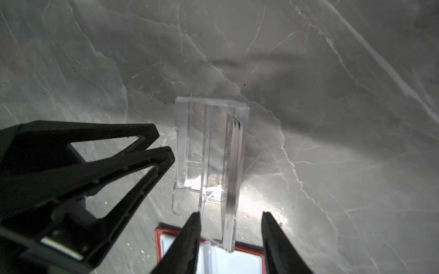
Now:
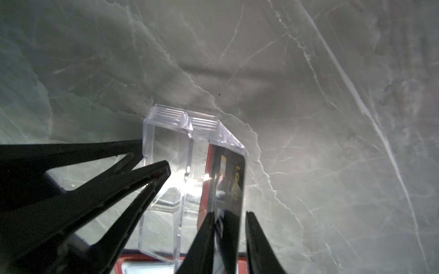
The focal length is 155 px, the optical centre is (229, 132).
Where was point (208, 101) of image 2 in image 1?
[235, 91]
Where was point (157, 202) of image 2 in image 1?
[190, 183]
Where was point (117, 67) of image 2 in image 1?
[169, 70]
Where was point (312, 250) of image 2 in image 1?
[351, 263]
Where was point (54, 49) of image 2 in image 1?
[134, 62]
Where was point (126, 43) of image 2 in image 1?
[176, 51]
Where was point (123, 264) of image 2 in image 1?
[161, 235]
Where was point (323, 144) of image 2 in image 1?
[356, 132]
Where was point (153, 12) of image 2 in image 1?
[195, 25]
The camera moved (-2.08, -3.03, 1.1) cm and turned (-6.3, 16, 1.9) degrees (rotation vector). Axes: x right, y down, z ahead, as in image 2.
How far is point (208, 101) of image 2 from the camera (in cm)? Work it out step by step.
In image 1: (235, 91)
Lens distortion: small
Without the rotation = (235, 91) rotated by (6.3, -16, -1.9) degrees = (189, 71)
Parallax in y = 71 − 101 = -30 px
Pixels from centre = 71 − 132 = -61 px
Depth = (focal length × move down − pixels from centre × move ahead) ÷ parallax = (155 × (-3.03) − (-61) × 1.1) ÷ (-30) = (-469.65 − (-67.1)) ÷ (-30) = -402.55 ÷ (-30) = 13.4 cm
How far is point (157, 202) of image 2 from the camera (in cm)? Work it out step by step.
In image 1: (190, 183)
Lens distortion: small
Without the rotation = (190, 183) rotated by (6.3, -16, -1.9) degrees = (143, 171)
Parallax in y = 171 − 202 = -31 px
Pixels from centre = 171 − 132 = 39 px
Depth = (focal length × move down − pixels from centre × move ahead) ÷ parallax = (155 × (-3.03) − 39 × 1.1) ÷ (-31) = (-469.65 − 42.9) ÷ (-31) = -512.55 ÷ (-31) = 16.5 cm
